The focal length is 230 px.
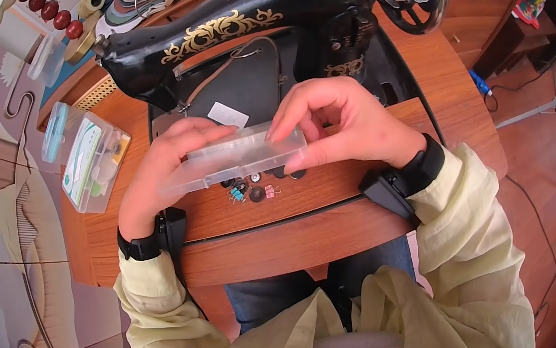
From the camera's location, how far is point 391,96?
30.0 centimetres

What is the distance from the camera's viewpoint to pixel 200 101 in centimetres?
31.2

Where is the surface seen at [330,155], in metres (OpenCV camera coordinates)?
(0.041, -0.014, 0.175)

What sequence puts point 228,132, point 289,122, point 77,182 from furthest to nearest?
1. point 77,182
2. point 228,132
3. point 289,122

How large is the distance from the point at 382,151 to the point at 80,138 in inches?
18.38

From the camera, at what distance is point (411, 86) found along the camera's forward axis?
0.281m

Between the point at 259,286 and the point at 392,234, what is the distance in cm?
30.4

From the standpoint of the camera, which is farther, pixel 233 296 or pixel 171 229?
pixel 233 296

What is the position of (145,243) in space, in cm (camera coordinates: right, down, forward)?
(-15.4, 8.4, 22.5)

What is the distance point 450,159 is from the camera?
17.4cm

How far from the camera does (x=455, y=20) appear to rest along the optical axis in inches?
16.11

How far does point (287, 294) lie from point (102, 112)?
57.6 centimetres

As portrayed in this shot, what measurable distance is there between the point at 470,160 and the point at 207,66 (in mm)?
422

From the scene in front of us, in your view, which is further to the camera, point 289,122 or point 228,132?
point 228,132

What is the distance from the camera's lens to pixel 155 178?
0.211m

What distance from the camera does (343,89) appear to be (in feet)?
0.556

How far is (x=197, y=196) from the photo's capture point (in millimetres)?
311

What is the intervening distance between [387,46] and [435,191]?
253 mm

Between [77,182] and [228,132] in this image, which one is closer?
[228,132]

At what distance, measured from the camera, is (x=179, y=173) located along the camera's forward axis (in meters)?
0.224

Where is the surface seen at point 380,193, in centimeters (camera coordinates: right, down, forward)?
(10.8, 2.1, 22.2)

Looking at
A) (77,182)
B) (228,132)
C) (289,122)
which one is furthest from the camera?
(77,182)

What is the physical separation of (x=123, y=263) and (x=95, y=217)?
0.228 m
